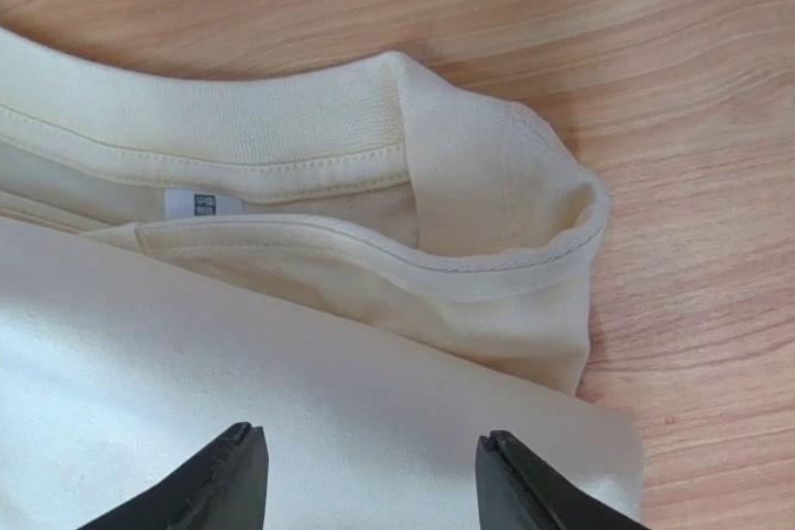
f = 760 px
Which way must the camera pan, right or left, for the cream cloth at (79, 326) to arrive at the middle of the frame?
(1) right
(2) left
2

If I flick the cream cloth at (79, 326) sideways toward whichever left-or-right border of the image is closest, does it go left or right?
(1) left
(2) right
1

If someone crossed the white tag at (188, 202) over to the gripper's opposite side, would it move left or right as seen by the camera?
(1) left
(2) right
2

